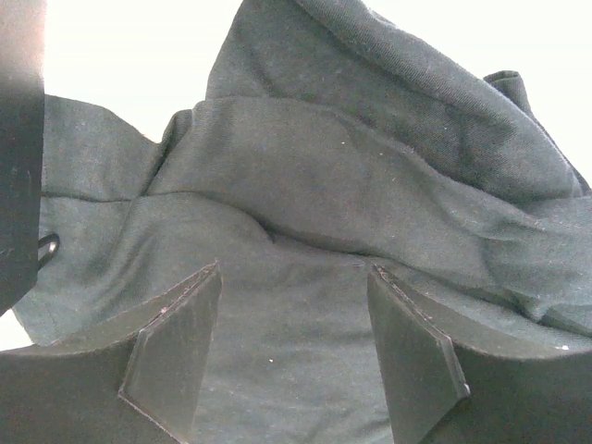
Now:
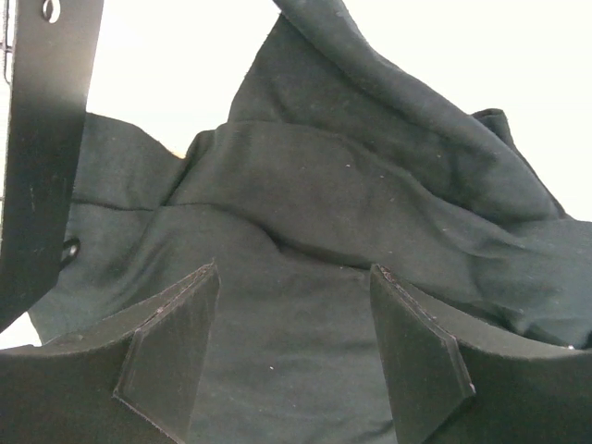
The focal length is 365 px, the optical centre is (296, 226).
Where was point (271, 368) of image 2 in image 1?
[271, 361]
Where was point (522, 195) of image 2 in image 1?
[541, 170]
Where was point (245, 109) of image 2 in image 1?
[225, 84]
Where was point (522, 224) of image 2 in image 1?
[541, 203]
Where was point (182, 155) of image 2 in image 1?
[158, 139]
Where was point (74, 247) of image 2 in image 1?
[53, 243]
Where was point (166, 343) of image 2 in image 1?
on the gripper
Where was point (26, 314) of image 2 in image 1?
[10, 314]
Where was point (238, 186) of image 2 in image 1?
[222, 171]
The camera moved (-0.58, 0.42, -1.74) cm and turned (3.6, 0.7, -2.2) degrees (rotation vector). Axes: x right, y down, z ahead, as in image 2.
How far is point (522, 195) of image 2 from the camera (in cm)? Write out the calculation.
In image 1: (541, 170)
Lens distortion: small
With the camera's turn undone = (541, 170) rotated by (-3.6, -0.7, 2.2) degrees = (534, 203)
Parallax in x = 534 − 522 = 12 px
Pixels from centre = 534 − 296 = 238 px
Depth = (focal length × move right − pixels from centre × move ahead) ÷ parallax = (365 × (-0.58) − 238 × (-1.74)) ÷ 12 = (-211.7 − (-414.12)) ÷ 12 = 202.42 ÷ 12 = 16.9 cm
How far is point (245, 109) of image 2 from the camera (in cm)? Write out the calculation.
In image 1: (225, 84)
Lens distortion: small
With the camera's turn undone = (225, 84) rotated by (-3.6, -0.7, 2.2) degrees = (227, 107)
Parallax in x = 227 − 245 = -18 px
Pixels from centre = 227 − 296 = -69 px
Depth = (focal length × move right − pixels from centre × move ahead) ÷ parallax = (365 × (-0.58) − (-69) × (-1.74)) ÷ (-18) = (-211.7 − 120.06) ÷ (-18) = -331.76 ÷ (-18) = 18.4 cm
